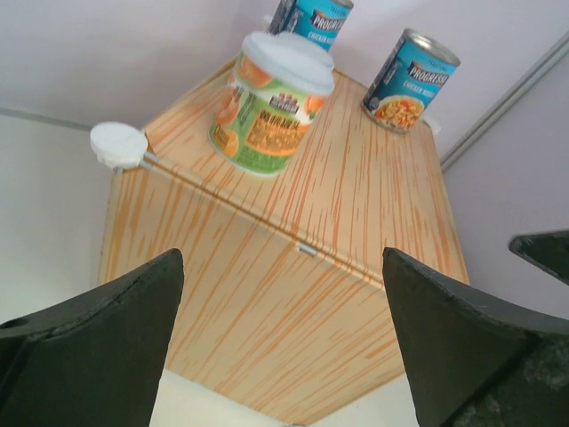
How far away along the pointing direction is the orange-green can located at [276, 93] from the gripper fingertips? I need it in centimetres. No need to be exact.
about 14 cm
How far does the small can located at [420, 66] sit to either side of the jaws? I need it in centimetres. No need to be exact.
17 cm to the right
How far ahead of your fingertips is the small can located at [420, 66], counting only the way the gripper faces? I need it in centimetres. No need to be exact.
about 33 cm
